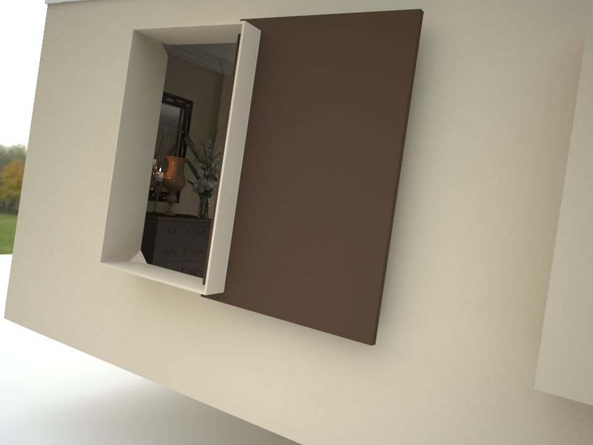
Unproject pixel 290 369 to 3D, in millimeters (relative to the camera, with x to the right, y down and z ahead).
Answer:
(-28, 727, 2824)

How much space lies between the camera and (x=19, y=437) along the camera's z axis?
3.93 metres

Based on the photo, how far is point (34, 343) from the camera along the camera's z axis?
5902mm

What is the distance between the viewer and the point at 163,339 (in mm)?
3288

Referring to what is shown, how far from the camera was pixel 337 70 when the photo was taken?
8.52 feet

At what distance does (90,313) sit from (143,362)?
21.8 inches

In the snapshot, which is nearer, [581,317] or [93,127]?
[581,317]

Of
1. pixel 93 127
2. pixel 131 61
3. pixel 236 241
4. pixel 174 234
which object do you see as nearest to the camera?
pixel 236 241

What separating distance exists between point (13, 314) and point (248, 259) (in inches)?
88.4

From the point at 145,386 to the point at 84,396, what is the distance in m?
0.57

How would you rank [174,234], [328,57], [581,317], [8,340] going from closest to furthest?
[581,317], [328,57], [174,234], [8,340]

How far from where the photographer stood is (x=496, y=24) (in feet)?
7.70

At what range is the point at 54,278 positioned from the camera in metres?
3.84

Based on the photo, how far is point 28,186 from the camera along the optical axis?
13.3 feet

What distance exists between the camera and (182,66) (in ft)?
17.1

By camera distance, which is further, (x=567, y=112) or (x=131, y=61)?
(x=131, y=61)

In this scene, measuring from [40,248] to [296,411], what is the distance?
7.39 feet

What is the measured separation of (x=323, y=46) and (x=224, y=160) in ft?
2.39

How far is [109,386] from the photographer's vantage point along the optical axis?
5.04 m

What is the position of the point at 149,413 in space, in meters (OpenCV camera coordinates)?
(-1.19, 1.54, 4.61)

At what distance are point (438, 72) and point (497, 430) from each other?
5.00 ft

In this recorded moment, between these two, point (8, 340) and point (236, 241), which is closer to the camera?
point (236, 241)

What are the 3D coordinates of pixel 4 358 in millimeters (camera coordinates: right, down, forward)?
(-2752, 1278, 5361)
